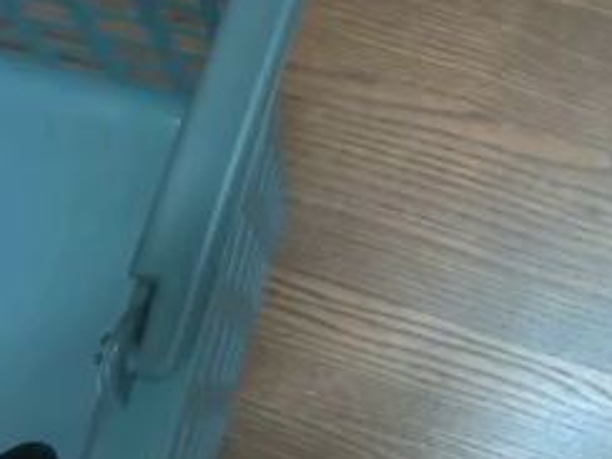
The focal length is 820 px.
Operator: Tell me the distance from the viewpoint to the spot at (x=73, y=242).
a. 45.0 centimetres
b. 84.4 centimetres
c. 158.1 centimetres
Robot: a
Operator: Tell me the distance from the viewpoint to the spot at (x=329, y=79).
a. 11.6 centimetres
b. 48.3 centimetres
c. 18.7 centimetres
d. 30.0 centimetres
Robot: b
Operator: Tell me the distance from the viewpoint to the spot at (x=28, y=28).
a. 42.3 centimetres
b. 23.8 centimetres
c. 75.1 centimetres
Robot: a
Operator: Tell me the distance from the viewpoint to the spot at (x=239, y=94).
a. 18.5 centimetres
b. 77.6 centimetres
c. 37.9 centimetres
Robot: a
